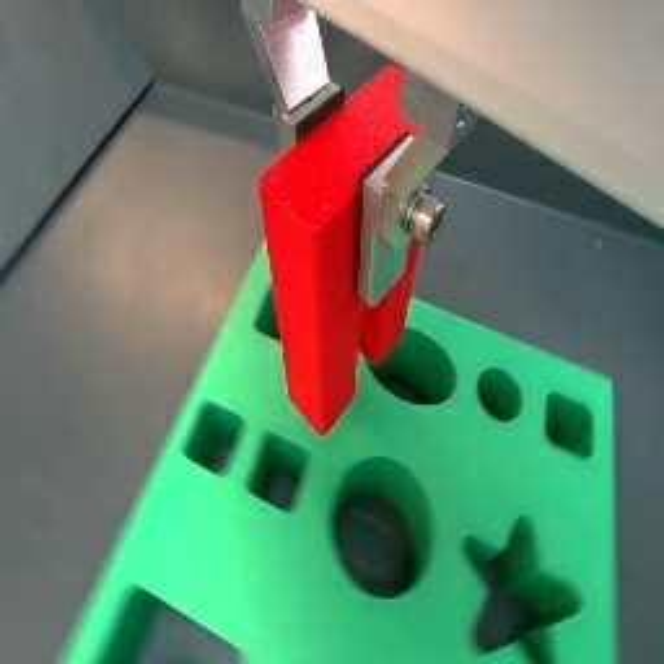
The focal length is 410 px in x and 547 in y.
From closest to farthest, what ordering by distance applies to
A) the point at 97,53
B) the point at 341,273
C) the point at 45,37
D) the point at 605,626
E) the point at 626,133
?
the point at 626,133 < the point at 341,273 < the point at 605,626 < the point at 45,37 < the point at 97,53

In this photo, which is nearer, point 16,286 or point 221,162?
point 16,286

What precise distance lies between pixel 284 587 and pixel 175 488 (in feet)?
0.223

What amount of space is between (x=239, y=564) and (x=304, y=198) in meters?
0.143

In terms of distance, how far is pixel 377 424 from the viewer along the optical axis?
22.6 cm

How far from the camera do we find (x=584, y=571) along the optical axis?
19.5 cm

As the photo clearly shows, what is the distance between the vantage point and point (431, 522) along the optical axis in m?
0.205

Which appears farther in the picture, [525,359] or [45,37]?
[45,37]

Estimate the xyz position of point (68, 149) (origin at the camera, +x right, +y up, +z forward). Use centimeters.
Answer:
(-23.7, 12.7, 37.1)

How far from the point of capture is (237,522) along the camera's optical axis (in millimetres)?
203

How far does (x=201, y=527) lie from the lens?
20.2cm

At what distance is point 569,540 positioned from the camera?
0.201 meters

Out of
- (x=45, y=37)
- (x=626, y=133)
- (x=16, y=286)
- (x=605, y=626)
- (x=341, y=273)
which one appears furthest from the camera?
(x=45, y=37)

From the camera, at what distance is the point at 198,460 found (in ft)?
0.779

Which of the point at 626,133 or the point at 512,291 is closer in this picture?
the point at 626,133

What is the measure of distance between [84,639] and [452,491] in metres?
0.183

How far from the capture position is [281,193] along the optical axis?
0.117 metres

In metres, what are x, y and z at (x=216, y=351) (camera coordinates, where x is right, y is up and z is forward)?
(-0.065, -0.009, 0.244)

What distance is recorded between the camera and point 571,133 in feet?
0.211

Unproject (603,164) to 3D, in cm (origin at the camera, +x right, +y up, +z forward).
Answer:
(4.4, 2.0, 6.3)

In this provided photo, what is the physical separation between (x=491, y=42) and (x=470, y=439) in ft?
0.602

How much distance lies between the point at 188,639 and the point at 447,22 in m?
0.247

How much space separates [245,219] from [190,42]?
161 millimetres
